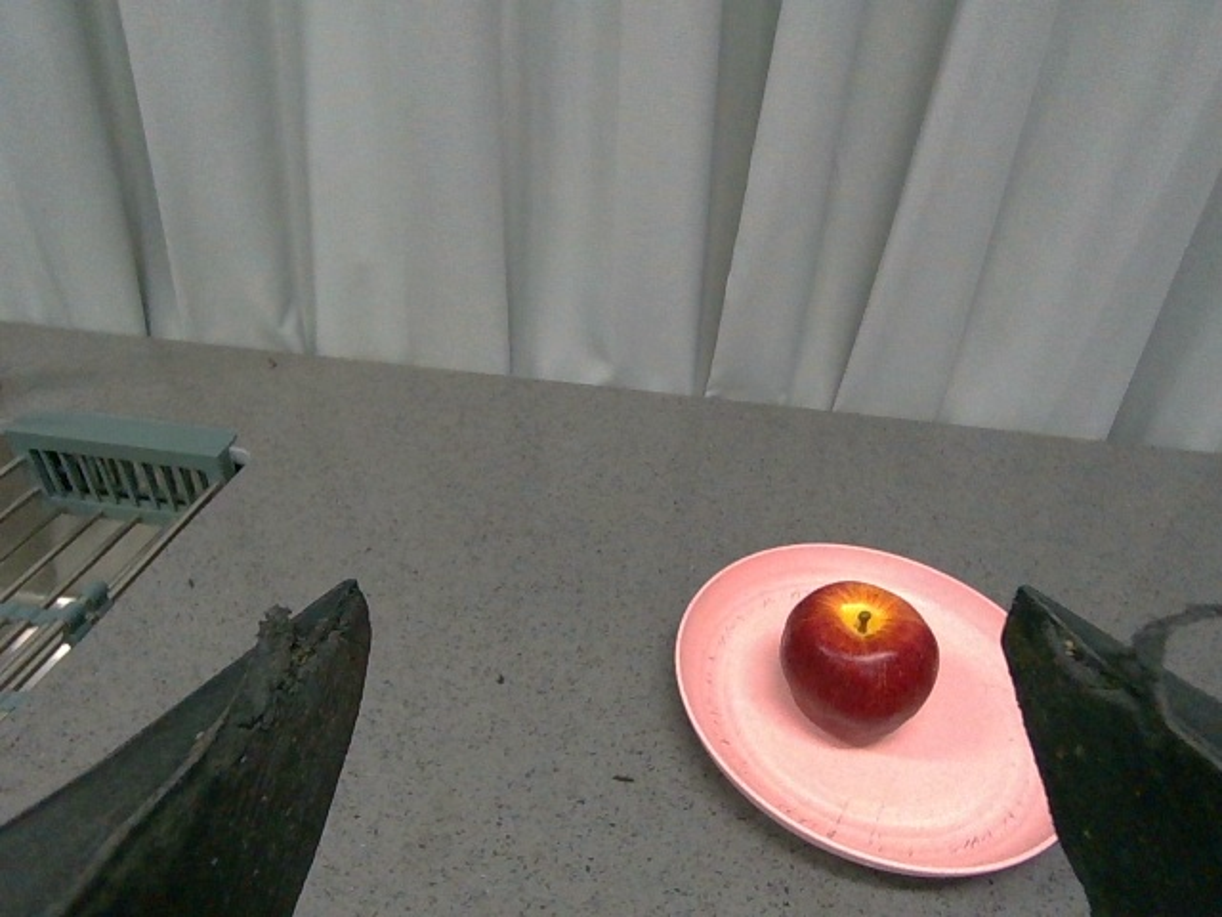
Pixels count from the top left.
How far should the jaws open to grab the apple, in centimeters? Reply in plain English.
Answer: Approximately 8.0 centimetres.
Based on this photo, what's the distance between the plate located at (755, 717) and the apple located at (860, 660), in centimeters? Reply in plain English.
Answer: Roughly 7.8 centimetres in a straight line.
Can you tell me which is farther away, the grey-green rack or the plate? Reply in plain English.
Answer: The grey-green rack is further away.
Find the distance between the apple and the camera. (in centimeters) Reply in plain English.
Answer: The apple sits about 38.5 centimetres away.
